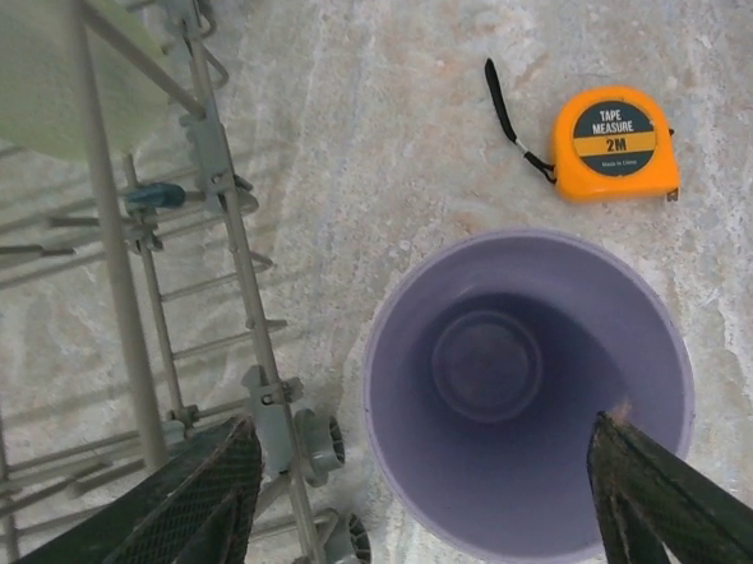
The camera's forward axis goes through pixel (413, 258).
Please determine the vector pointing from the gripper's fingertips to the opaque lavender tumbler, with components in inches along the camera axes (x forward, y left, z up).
(6.4, -2.1, -0.2)
